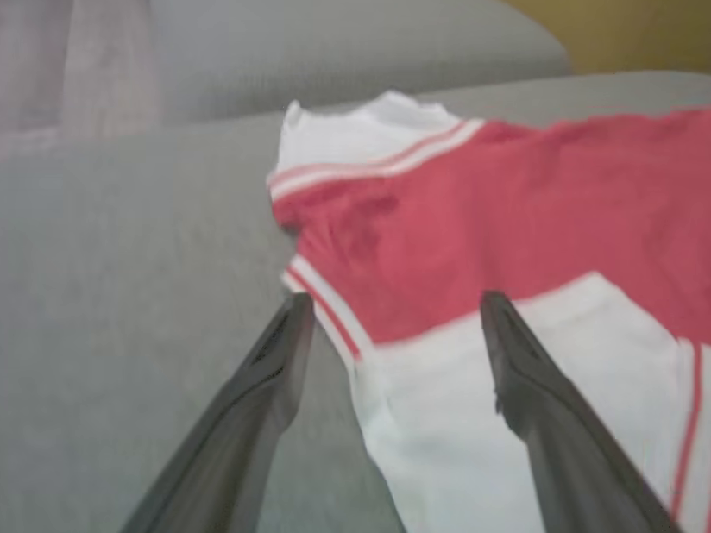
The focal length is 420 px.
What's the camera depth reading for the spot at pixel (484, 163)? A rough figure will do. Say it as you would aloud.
Twenty-four centimetres.
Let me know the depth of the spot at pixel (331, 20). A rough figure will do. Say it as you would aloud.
Forty-nine centimetres.
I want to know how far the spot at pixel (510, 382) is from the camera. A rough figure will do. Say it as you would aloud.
Eight centimetres.
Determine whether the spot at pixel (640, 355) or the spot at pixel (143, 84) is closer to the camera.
The spot at pixel (640, 355).
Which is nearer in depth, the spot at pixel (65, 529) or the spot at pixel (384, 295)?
The spot at pixel (65, 529).
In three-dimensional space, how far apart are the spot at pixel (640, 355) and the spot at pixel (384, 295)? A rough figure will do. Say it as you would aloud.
Eleven centimetres.
